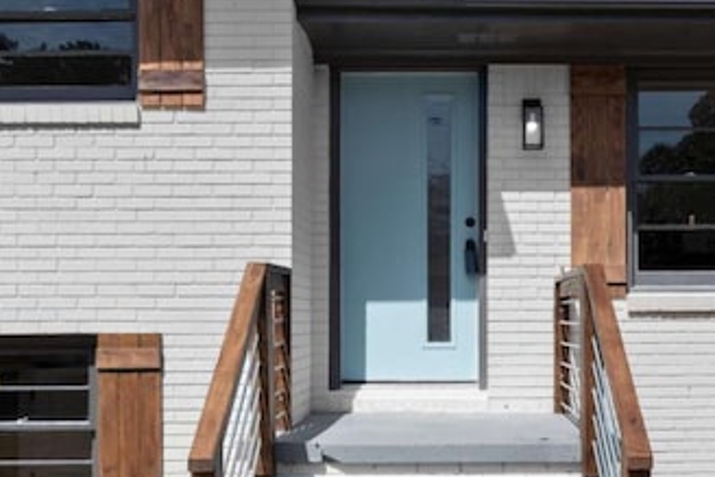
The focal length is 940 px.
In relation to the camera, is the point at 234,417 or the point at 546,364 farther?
the point at 546,364

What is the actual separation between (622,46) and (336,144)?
1.98 meters

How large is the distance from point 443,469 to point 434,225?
2076 millimetres

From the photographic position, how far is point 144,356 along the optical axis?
18.3 feet

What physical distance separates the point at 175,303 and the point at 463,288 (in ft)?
6.24

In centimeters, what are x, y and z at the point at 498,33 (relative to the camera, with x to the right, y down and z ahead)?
(88, -126, 585)

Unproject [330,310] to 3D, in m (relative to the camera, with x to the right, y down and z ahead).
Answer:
(-0.18, 0.49, 6.29)

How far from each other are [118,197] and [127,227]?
7.3 inches

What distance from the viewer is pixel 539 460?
4.63 meters

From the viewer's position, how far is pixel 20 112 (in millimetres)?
5732

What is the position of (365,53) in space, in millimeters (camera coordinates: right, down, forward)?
(61, -1208, 6281)

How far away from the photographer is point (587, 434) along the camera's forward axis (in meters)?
4.61

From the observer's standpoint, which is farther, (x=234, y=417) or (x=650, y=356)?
(x=650, y=356)

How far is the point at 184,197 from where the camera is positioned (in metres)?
5.65

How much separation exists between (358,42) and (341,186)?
949 mm

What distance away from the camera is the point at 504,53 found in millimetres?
6179

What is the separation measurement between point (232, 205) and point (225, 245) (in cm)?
23

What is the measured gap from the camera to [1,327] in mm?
5675

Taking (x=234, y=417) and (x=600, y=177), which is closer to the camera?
(x=234, y=417)

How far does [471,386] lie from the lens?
6.20 meters

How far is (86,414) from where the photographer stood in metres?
5.76
